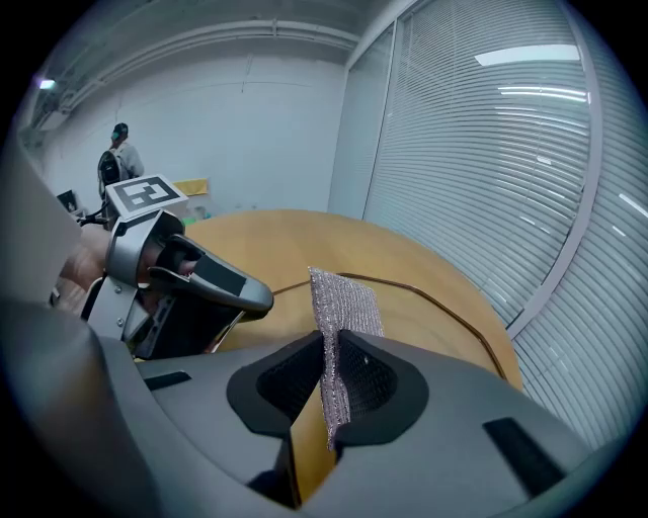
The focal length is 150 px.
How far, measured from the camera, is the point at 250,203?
1.960m

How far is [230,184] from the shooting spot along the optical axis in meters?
1.773

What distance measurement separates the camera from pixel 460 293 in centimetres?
33.2

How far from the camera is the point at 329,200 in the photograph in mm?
1955

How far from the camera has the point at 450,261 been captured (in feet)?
1.624

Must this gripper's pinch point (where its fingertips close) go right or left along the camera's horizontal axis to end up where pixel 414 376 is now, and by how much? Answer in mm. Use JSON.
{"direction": "right", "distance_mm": 44}

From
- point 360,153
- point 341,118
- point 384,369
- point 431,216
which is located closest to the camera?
point 384,369

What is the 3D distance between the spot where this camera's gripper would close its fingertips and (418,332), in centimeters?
20.9

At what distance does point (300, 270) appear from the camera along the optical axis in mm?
320

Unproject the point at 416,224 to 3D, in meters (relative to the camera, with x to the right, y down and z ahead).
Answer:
(0.402, -0.156, 0.649)

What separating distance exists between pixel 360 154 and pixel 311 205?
110.3 centimetres

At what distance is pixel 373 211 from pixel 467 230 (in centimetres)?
64.2

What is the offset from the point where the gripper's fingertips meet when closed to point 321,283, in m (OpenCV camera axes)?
(0.000, -0.032, 0.012)

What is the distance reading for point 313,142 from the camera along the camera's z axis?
1.646 metres

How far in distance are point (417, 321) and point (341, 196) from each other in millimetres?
1497

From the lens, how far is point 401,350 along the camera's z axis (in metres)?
0.073

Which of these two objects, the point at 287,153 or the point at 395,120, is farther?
the point at 287,153

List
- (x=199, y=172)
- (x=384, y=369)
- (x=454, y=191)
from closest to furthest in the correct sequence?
(x=384, y=369), (x=454, y=191), (x=199, y=172)

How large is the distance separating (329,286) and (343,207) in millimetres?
1476

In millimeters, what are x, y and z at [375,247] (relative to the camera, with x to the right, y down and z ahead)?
(147, -34, 489)

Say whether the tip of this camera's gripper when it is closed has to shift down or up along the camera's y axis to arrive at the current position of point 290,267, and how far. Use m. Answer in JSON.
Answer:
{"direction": "up", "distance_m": 0.031}

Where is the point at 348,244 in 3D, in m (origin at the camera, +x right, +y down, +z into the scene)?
(0.058, -0.042, 0.473)

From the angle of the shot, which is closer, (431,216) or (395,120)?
(431,216)

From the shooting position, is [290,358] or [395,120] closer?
[290,358]

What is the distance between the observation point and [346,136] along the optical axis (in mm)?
1332

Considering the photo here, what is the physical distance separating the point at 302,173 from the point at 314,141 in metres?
0.442

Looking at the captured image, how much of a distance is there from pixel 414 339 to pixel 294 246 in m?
0.344
